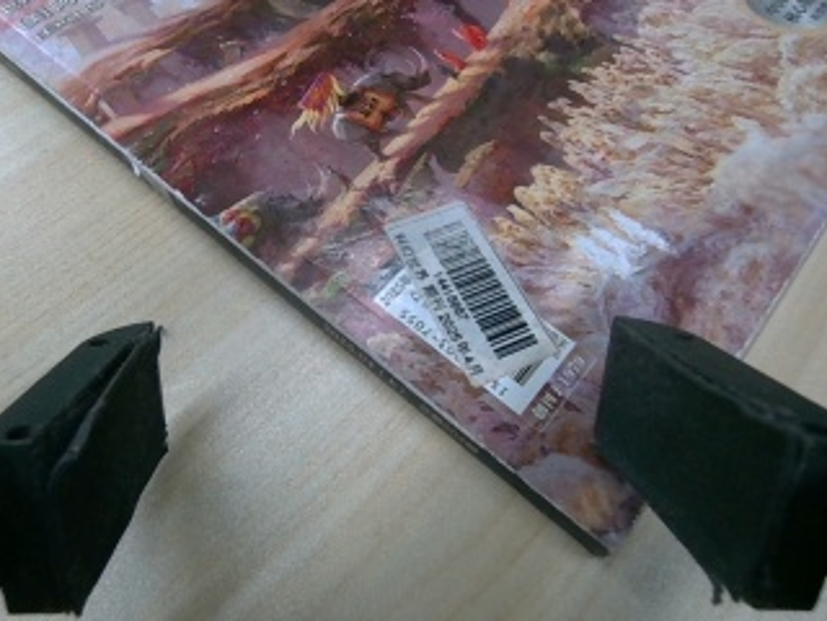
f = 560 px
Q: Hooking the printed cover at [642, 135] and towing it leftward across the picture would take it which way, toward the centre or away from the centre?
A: toward the centre
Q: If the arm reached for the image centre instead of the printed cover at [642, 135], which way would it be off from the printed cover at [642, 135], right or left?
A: left
